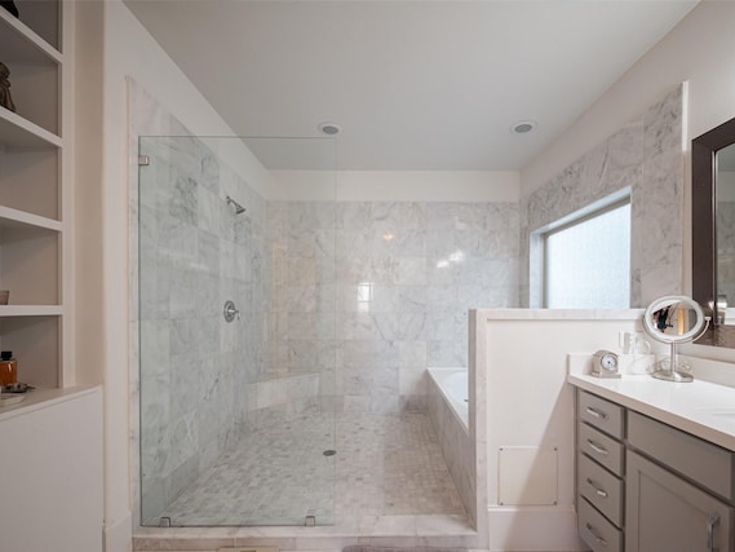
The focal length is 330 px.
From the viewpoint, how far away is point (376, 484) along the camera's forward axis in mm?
2021

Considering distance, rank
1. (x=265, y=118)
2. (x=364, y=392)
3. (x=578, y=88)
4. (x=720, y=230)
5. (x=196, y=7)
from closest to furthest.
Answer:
(x=720, y=230), (x=196, y=7), (x=578, y=88), (x=265, y=118), (x=364, y=392)

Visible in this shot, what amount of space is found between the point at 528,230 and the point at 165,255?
10.2 ft

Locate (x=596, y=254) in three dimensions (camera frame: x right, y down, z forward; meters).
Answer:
(1.80, -0.17, 2.46)

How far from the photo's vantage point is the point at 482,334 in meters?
1.53

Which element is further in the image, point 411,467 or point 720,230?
point 411,467

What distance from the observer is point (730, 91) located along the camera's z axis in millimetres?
1278

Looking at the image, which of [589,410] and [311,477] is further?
[311,477]

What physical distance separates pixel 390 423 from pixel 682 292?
244cm

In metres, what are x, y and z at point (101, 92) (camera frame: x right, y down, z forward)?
(-1.12, -0.78, 1.45)

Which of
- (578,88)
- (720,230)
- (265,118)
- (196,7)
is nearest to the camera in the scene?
(720,230)

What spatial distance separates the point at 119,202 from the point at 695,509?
2.40m

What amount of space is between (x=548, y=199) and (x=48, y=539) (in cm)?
357

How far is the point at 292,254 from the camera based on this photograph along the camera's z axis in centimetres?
188

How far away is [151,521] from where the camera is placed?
1655 millimetres

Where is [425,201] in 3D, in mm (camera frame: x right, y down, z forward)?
(639, -810, 3489)

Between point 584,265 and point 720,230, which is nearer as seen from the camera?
point 720,230

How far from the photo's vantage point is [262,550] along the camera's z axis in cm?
154

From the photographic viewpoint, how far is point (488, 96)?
7.02 ft

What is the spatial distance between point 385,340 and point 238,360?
1.75m

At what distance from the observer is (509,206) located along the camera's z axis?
3.46m

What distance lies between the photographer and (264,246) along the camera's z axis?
1.90 m

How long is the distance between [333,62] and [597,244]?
2.28m
